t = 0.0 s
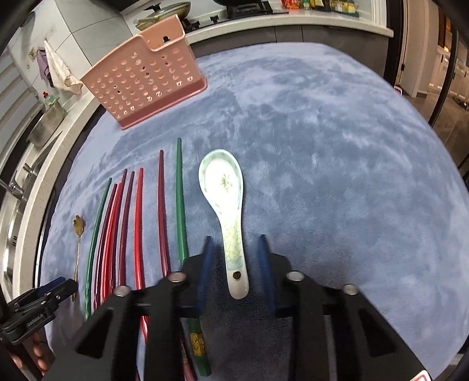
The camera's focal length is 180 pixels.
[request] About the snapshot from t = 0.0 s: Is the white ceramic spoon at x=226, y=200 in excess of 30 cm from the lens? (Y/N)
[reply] N
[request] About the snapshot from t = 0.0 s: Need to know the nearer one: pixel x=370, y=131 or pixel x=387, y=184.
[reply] pixel x=387, y=184
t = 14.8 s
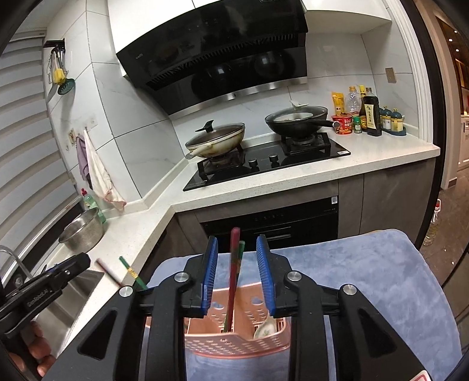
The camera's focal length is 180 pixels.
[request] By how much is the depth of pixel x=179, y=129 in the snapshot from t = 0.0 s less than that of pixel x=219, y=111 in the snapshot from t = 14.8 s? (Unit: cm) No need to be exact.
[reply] 89 cm
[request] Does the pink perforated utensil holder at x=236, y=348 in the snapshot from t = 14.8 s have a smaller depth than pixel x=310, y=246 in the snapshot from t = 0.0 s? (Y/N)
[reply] N
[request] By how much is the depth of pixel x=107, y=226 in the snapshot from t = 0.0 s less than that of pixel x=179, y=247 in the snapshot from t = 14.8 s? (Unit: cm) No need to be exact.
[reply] 58 cm
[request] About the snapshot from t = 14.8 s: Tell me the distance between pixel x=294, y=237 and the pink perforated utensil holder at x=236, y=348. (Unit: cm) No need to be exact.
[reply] around 65 cm
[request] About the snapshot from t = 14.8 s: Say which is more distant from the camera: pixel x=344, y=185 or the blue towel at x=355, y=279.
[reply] pixel x=344, y=185
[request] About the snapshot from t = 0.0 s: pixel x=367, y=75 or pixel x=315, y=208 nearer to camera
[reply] pixel x=315, y=208
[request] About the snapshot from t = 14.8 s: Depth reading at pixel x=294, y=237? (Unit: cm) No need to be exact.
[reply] around 78 cm
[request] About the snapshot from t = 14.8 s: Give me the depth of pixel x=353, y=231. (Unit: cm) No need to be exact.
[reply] around 73 cm
